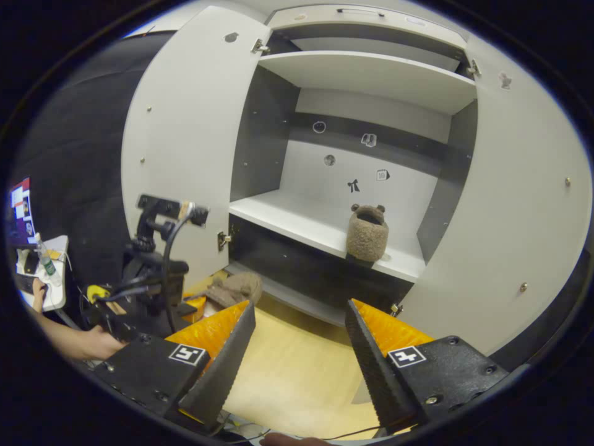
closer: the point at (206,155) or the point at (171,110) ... the point at (171,110)
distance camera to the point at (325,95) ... 21 inches
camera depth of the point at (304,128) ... 23 inches
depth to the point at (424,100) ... 13 inches
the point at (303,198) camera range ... 26 inches
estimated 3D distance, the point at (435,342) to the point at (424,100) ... 23 inches
